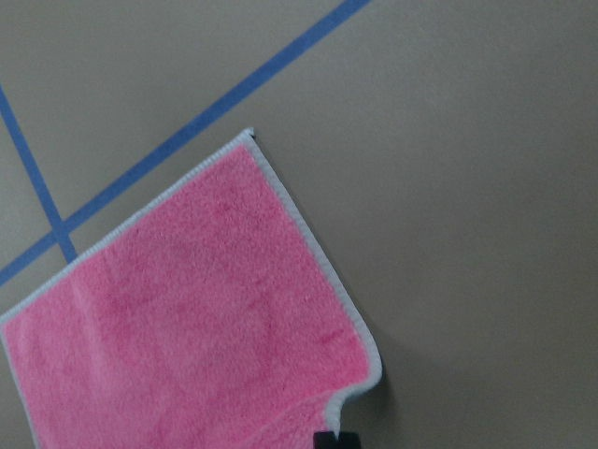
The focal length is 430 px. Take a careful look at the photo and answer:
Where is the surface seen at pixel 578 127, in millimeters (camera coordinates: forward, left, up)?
(208, -136, 46)

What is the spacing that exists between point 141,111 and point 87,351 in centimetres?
16.1

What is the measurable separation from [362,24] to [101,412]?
286 mm

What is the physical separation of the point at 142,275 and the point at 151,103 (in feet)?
0.367

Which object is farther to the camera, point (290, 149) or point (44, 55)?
point (44, 55)

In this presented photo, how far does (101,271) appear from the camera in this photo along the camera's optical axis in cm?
28.2

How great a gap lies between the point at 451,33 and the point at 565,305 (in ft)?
0.490

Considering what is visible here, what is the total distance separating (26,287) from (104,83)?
15.2 cm

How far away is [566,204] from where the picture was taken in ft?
0.682

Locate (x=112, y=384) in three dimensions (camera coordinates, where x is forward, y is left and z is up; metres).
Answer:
(0.274, 0.119, -0.103)

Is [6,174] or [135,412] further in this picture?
[6,174]

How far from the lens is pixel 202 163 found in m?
0.267

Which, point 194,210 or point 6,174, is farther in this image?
point 6,174

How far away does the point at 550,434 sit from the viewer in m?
0.204

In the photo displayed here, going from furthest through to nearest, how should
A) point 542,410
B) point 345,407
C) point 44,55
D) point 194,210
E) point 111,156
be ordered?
point 44,55 > point 111,156 > point 194,210 > point 345,407 > point 542,410

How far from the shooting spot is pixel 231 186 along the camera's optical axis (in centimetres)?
26.0

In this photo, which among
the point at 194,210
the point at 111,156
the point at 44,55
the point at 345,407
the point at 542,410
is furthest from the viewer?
the point at 44,55

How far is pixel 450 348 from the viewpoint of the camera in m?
0.219

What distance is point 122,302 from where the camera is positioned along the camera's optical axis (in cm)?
27.5

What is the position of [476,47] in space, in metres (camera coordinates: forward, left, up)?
(0.224, -0.093, 0.092)

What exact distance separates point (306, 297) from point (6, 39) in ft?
0.989

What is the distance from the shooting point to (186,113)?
0.273 meters

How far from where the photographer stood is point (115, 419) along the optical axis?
0.272m
